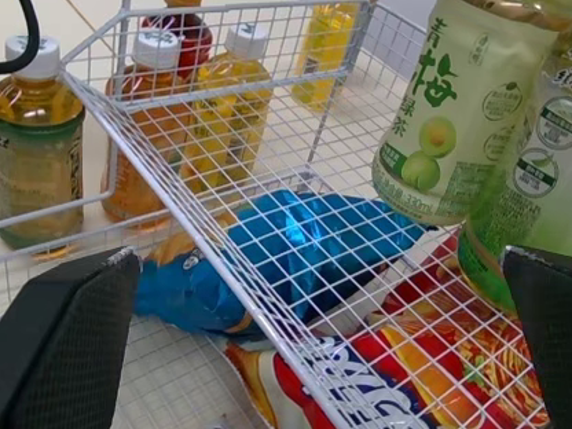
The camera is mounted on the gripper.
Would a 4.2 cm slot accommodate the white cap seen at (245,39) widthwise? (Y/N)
Y
